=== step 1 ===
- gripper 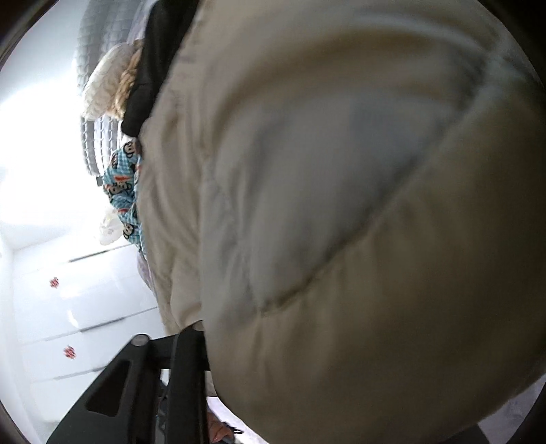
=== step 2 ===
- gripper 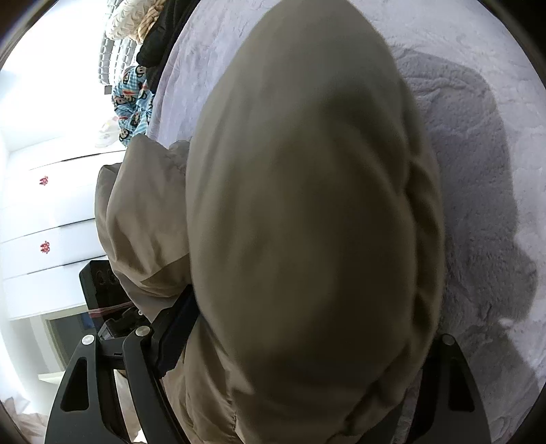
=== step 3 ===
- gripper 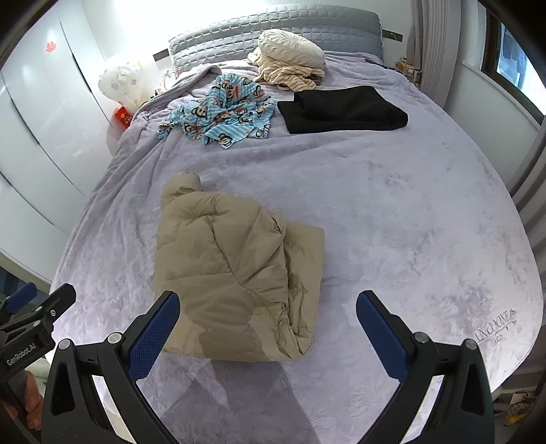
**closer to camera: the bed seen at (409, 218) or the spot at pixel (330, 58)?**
the bed seen at (409, 218)

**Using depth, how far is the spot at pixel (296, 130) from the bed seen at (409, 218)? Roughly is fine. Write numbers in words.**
forty-four centimetres

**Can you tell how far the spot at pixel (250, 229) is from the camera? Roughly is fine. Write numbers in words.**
thirty-four centimetres

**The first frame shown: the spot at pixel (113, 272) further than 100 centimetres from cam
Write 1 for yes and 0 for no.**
1

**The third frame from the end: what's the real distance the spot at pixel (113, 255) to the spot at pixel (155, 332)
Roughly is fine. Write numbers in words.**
ninety-two centimetres

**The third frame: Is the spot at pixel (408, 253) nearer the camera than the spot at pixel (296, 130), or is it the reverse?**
the spot at pixel (408, 253)

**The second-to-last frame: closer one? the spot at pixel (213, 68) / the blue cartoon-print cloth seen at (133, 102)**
the spot at pixel (213, 68)

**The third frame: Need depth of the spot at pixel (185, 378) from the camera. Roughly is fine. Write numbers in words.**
thirty-one centimetres

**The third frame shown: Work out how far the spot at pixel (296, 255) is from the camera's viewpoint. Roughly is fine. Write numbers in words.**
thirty-five centimetres

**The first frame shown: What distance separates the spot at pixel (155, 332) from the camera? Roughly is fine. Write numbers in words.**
one hundred fifty-nine centimetres

